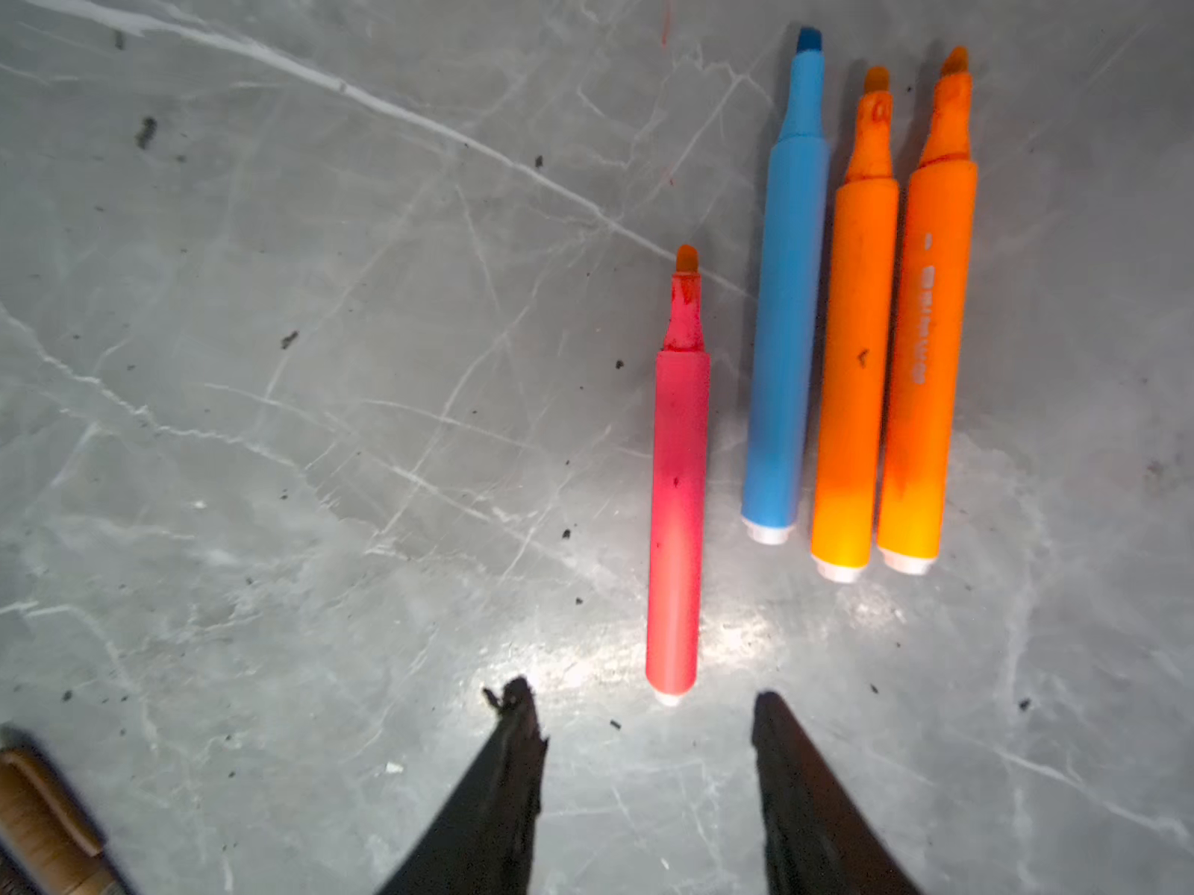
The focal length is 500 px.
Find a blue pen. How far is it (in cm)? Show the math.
Location: (801, 151)
Opposite edges: (759, 283), (817, 288)
Size in pixels = √((817 - 759)² + (288 - 283)²) = 58 px
Physical size ≈ 1.4 cm
Depth = focal length · physical size / size in pixels = 500 · 1.4 / 58 = 12.1 cm
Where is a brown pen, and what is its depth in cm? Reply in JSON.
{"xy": [51, 831], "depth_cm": 18.9}
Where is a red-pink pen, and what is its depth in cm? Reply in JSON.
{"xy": [682, 365], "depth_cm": 13.3}
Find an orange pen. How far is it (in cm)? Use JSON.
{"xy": [946, 178], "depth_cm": 12.0}
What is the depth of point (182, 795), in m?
0.19
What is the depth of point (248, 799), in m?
0.19
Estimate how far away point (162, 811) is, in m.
0.19
